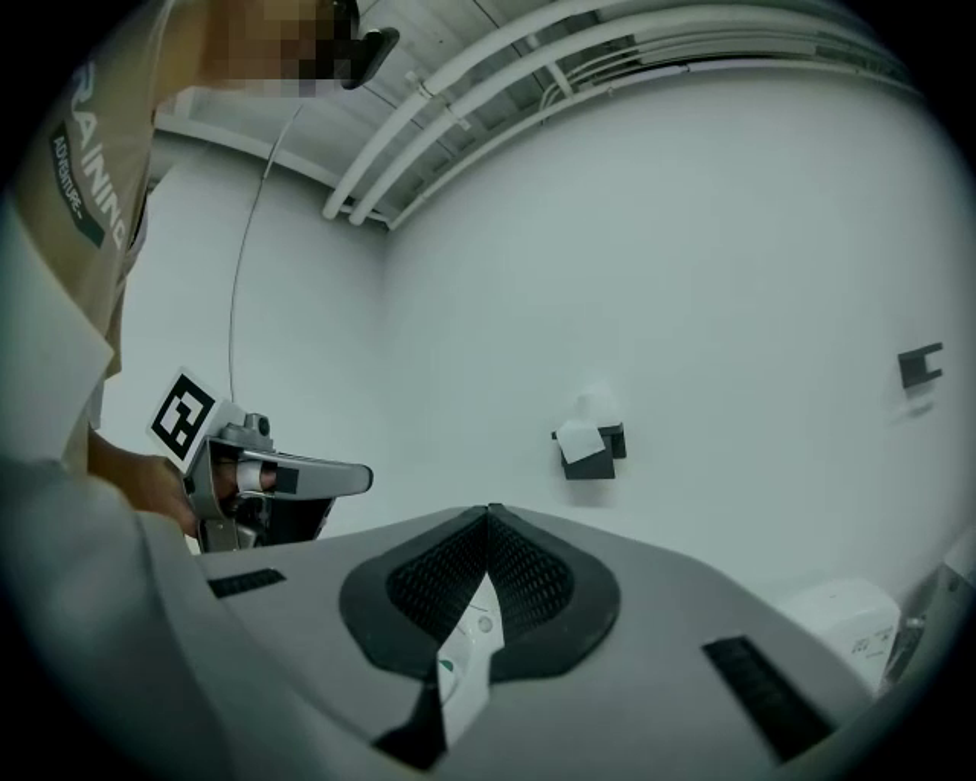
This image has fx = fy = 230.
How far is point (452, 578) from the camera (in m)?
0.079
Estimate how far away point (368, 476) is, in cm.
18.5
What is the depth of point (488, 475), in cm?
81.4
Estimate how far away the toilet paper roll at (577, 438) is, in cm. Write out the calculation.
Physical size: about 10.2 cm
Edge pixels: (559, 447), (597, 430)
Size in the image = sqrt((597 - 559)^2 + (447 - 430)^2) = 42 px
Distance from the camera = focal length * physical size / size in the image = 230 * 10.2 / 42 = 55.9 cm
